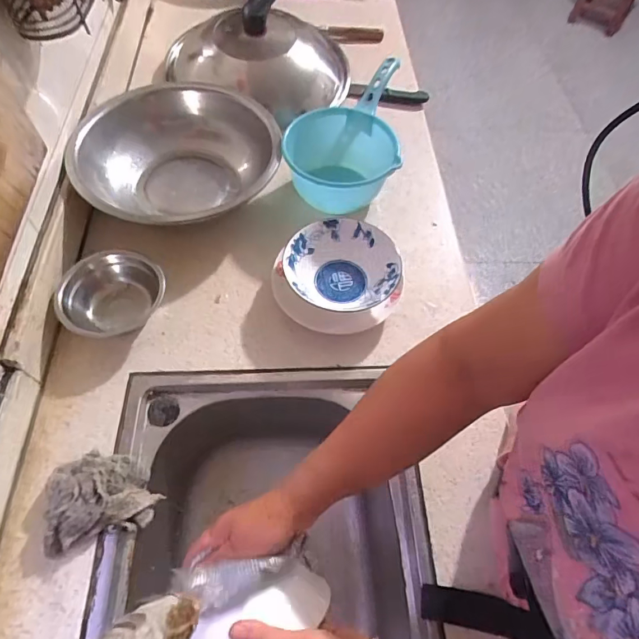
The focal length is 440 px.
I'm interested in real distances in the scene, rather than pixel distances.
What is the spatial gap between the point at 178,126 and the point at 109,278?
1.006ft

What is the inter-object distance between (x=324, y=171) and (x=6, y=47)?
464 mm

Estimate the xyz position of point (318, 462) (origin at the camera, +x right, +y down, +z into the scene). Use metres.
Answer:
(-0.001, 0.130, 0.403)

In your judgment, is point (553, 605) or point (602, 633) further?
point (553, 605)

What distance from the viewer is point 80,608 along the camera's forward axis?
0.444 meters

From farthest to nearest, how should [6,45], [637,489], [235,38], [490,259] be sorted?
[490,259]
[235,38]
[6,45]
[637,489]

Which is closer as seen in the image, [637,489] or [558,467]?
[637,489]

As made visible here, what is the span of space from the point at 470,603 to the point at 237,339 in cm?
40.1

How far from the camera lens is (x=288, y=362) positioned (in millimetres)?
597

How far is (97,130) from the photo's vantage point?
2.259 ft

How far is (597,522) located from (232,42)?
0.918m

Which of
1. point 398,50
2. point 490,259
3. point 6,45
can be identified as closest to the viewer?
point 6,45

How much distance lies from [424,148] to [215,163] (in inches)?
14.71

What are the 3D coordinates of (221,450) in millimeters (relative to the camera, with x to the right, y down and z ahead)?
(-150, 200, 675)

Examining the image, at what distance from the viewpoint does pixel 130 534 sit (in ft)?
1.593

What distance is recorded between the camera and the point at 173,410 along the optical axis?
1.887ft

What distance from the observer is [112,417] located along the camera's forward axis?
55.3 cm

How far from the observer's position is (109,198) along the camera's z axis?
2.211 feet

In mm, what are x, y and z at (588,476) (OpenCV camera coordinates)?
(156, 91, 256)

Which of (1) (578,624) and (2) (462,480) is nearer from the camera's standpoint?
(1) (578,624)

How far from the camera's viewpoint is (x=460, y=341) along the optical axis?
1.250 ft

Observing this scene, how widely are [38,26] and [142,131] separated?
0.229 metres

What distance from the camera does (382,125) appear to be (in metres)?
0.717
